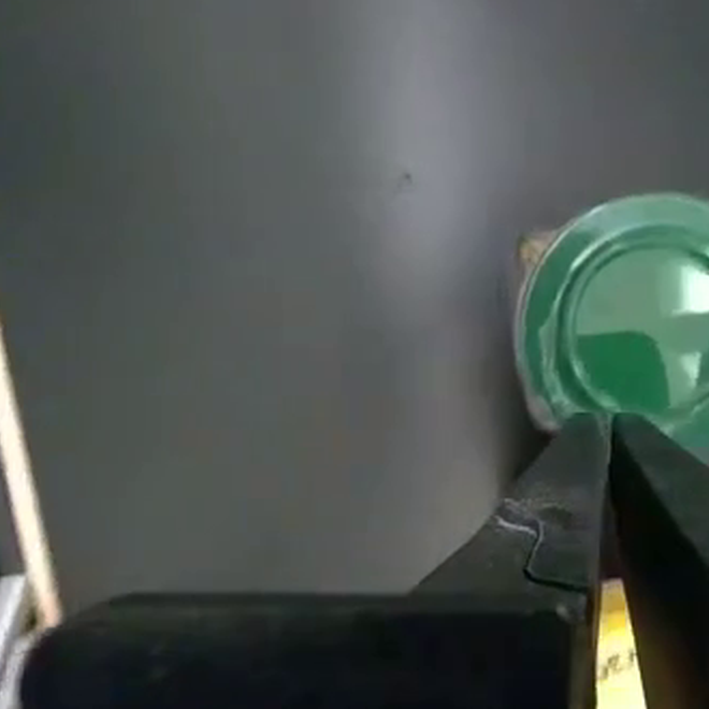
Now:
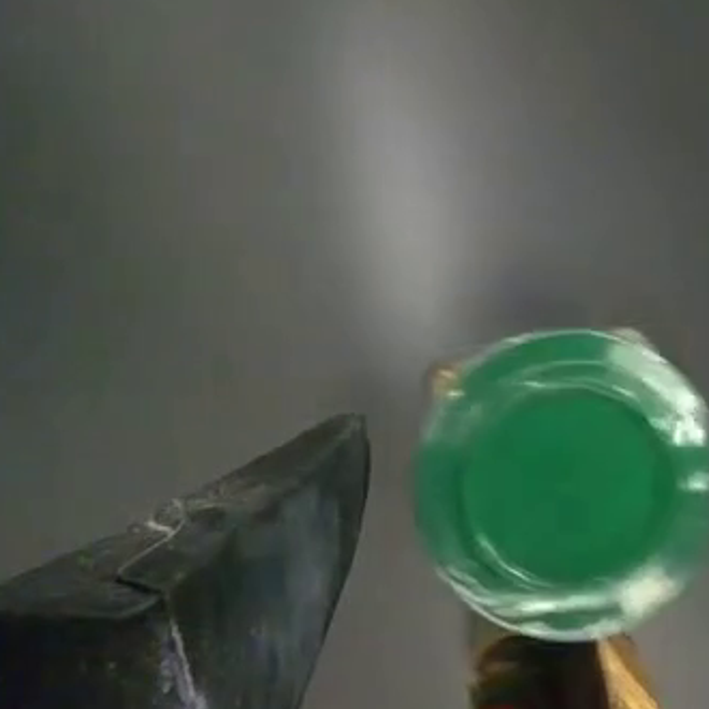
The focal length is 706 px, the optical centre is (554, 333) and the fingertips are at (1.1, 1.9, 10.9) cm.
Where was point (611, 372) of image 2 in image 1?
[695, 236]
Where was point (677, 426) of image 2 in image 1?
out of view
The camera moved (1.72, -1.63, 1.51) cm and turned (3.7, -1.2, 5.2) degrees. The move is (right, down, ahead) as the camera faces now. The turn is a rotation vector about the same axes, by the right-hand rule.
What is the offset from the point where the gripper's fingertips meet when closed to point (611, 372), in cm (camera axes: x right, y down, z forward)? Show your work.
Same point in image 1: (695, 236)
Lens distortion: small
Corrected for the turn = (695, 236) rotated by (-3.7, 1.2, -5.2) degrees = (702, 269)
Parallax in y = 269 - 372 = -103 px
Pixels from centre = 269 - 333 = -64 px
Depth = (focal length * move down - pixels from centre * move ahead) / parallax = (706 * (-1.63) - (-64) * 1.51) / (-103) = (-1150.78 - (-96.64)) / (-103) = -1054.14 / (-103) = 10.2 cm
Right of the camera = (x - centre x) * depth / focal length = (611 - 554) * 10.2 / 706 = 0.8 cm
Down from the camera = (y - centre y) * depth / focal length = (372 - 333) * 10.2 / 706 = 0.6 cm
Offset = (right, down, depth) - fingertips = (0.8, 0.6, 10.2) - (1.1, 1.9, 10.9) = (-0.3, -1.3, -0.7) cm
Between the fingers? maybe
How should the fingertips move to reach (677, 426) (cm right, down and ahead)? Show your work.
Same point in image 1: out of view, so can't triangulate
Estimated depth ~ 10.3 cm
Right of the camera = (x - centre x) * depth / focal length = (677 - 554) * 10.3 / 706 = 1.8 cm
Down from the camera = (y - centre y) * depth / focal length = (426 - 333) * 10.3 / 706 = 1.4 cm
Offset = (right, down, depth) - fingertips = (1.8, 1.4, 10.3) - (1.1, 1.9, 10.9) = (0.7, -0.5, -0.6) cm
Between the fingers? yes
